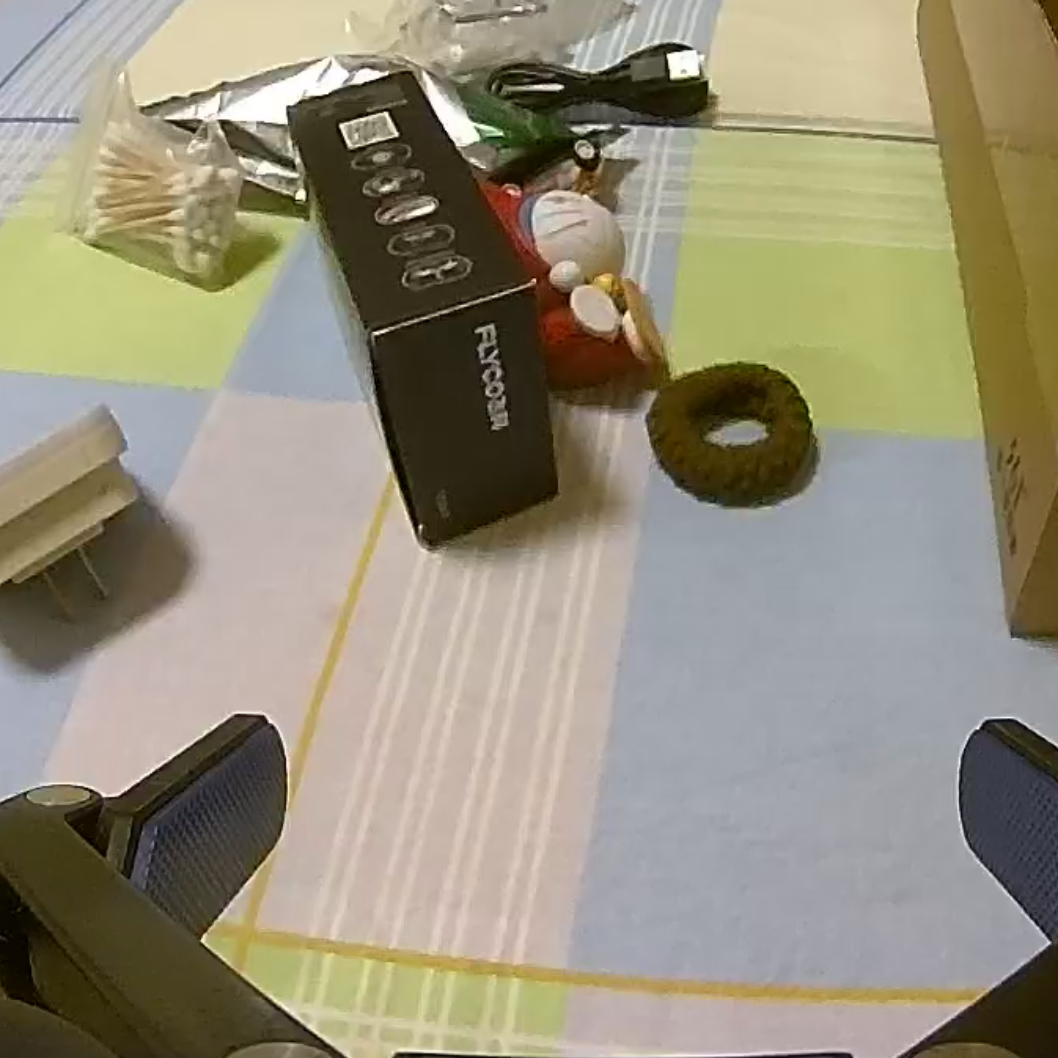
Prompt: Looking at the picture, is the Doraemon toy down or up from the white plug night light? Just say which.
Response: Up

Prompt: To get the white plug night light onto the black Flyco box at (425, 294), is the required image direction down or up?
Response: Up

Prompt: Is the black Flyco box at (425, 294) narrow enough for a parallel gripper with a 0.03 meters stroke?
Response: Nope

Prompt: quick one: does the Doraemon toy move right or left to get to the white plug night light?
Response: Left

